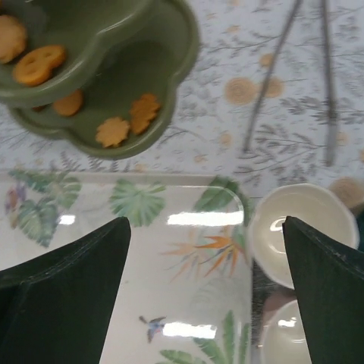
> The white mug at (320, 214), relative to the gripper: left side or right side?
right
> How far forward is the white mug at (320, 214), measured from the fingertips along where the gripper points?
approximately 5.8 cm
